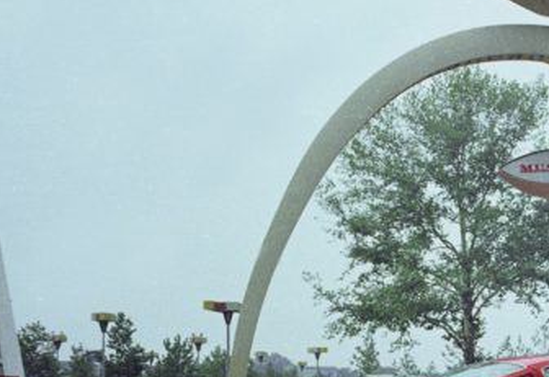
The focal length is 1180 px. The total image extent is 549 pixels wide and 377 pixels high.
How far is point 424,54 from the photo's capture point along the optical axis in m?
14.1

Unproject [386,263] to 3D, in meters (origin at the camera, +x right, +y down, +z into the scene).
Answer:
(3.82, 2.57, 40.25)

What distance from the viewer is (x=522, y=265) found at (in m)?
38.9

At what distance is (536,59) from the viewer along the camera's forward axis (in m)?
14.4

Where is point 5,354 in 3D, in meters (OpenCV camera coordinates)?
(-8.03, 5.03, 36.41)

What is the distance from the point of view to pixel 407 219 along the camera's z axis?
40080 mm

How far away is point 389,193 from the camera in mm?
40246

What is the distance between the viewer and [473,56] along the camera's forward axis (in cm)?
1415

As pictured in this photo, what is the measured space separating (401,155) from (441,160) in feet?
5.04

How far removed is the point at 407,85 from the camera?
1405 cm

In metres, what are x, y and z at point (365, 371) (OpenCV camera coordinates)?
(4.53, 9.18, 58.87)

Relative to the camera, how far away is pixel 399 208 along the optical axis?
39.9m

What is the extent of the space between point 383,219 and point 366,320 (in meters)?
3.62

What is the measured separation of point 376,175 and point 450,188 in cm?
270

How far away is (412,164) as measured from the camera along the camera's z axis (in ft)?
132

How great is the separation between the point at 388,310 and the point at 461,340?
3030 mm
